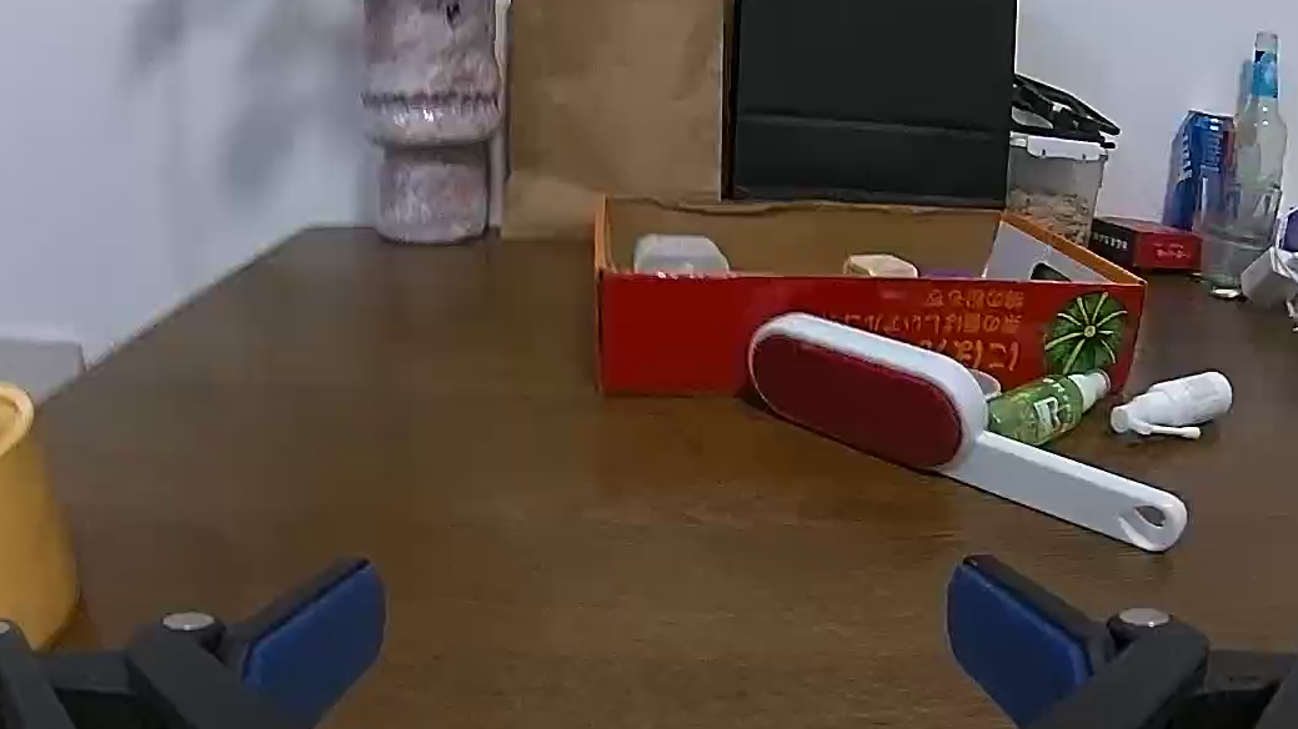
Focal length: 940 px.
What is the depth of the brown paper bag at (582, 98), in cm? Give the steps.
Physical span ≈ 20.5 cm
Edge pixels: (507, 97), (721, 101)
Apparent span = √((721 - 507)² + (101 - 97)²) = 214 px
Distance from the camera = focal length × physical span / apparent span = 940 × 20.5 / 214 = 90.0 cm
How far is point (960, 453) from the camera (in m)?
0.41
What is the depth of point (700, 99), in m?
0.83
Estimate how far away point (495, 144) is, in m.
0.90
